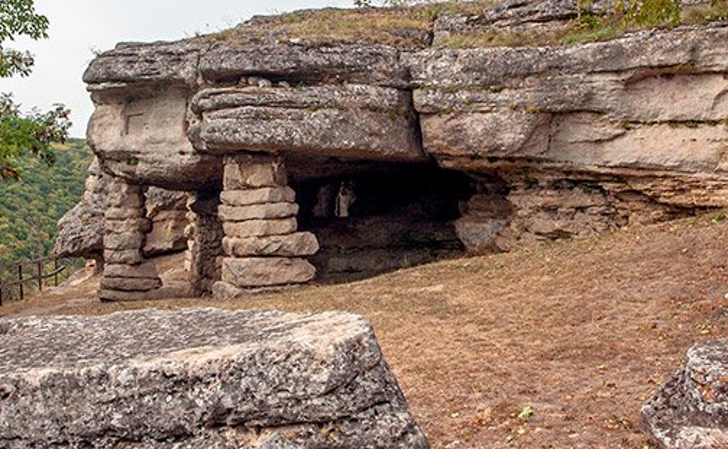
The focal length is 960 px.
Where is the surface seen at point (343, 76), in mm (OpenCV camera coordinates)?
(-422, -3011, 19350)

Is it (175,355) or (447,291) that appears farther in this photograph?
(447,291)

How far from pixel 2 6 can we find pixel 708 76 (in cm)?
1416

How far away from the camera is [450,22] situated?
69.1ft

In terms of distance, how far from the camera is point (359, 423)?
620 centimetres

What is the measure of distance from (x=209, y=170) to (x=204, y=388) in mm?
15717

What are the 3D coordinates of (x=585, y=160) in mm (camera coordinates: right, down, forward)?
(4291, -1258, 18727)

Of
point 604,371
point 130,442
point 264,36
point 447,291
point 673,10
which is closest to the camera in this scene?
point 130,442

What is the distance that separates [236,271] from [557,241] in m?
6.39

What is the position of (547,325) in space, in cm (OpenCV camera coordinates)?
(248, 136, 1305)

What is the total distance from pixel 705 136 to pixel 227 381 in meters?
13.9

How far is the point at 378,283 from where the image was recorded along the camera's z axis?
59.1ft

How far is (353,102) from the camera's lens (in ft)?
62.2

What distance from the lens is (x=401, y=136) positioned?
19330 mm

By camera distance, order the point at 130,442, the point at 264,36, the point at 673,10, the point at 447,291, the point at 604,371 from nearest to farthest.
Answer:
the point at 130,442 < the point at 604,371 < the point at 673,10 < the point at 447,291 < the point at 264,36

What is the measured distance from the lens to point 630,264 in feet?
49.7

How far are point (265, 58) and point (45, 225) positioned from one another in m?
33.1

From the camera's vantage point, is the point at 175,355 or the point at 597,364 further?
the point at 597,364

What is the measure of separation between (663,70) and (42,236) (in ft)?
119

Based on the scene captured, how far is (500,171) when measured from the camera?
19.8 meters

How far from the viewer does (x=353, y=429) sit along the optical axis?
6.16 meters

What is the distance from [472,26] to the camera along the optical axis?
818 inches

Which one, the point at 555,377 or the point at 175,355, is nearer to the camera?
the point at 175,355
